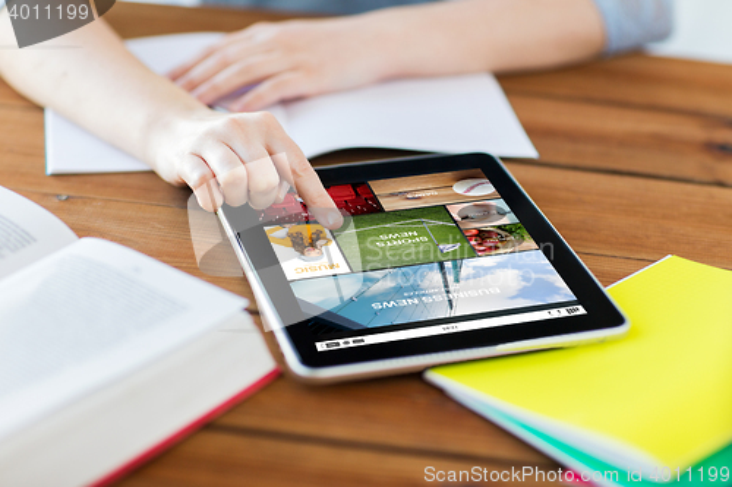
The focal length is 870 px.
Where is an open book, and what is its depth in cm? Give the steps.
Location: (327, 116)
Edges: (46, 120), (511, 116)
Span in the image = sqrt((511 - 46)**2 + (120 - 116)**2) = 465 px
True span ~ 35.1 cm
Distance from the camera = focal length * true span / span in the image = 870 * 35.1 / 465 = 65.7 cm
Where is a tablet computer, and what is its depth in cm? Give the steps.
Location: (415, 271)
Edges: (242, 265), (593, 277)
Span in the image = sqrt((593 - 242)**2 + (277 - 265)**2) = 351 px
True span ~ 19.7 cm
Distance from the camera = focal length * true span / span in the image = 870 * 19.7 / 351 = 48.8 cm
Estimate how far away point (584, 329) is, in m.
0.462
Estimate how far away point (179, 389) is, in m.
0.423
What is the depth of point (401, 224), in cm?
52.4
